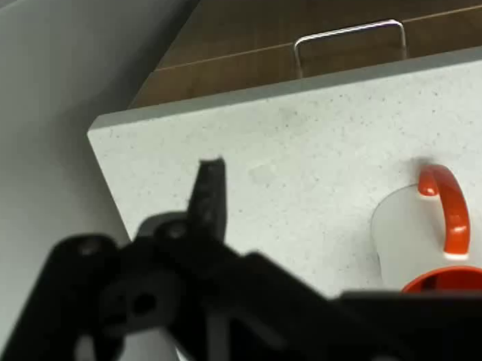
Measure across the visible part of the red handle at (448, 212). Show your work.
Actual size ≈ 7.3 cm
Edges: (429, 165), (466, 253)
Size in pixels = √((466 - 429)² + (253 - 165)²) = 95 px
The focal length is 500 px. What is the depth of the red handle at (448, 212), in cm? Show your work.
Depth = focal length × actual size / size in pixels = 500 × 7.3 / 95 = 38.4 cm
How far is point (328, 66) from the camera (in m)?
0.486
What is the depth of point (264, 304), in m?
0.086
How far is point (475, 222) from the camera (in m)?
0.423
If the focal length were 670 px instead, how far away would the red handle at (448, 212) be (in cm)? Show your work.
Depth = focal length × actual size / size in pixels = 670 × 7.3 / 95 = 51.5 cm
